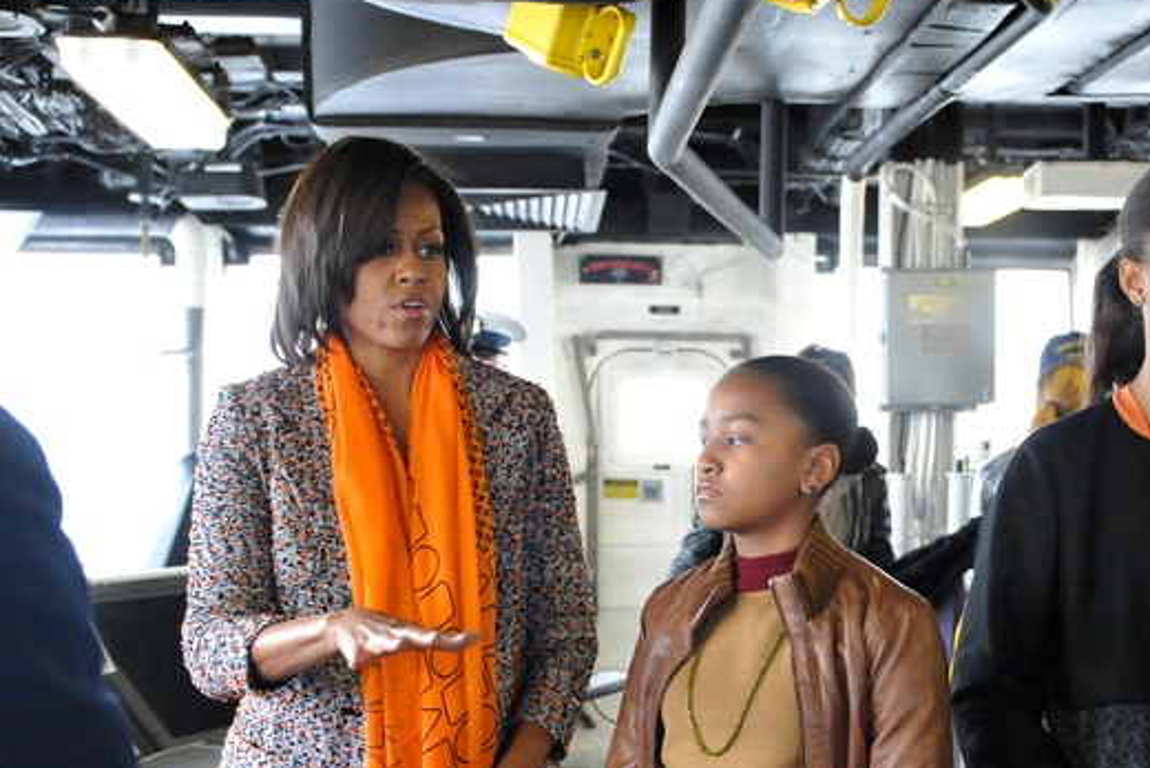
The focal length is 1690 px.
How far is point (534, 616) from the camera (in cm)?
192.2
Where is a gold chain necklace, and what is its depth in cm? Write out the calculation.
Pixel: (741, 711)
Endpoints: (693, 744), (781, 625)
Size in pixels = sqrt((781 - 693)**2 + (744 - 625)**2) = 148 px
Actual size ~ 17.0 cm
Depth = focal length * actual size / size in pixels = 1690 * 17.0 / 148 = 194.1 cm
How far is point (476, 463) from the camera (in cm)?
183.8
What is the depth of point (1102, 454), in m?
1.897
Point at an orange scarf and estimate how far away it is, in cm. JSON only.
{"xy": [423, 718], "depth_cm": 176.2}
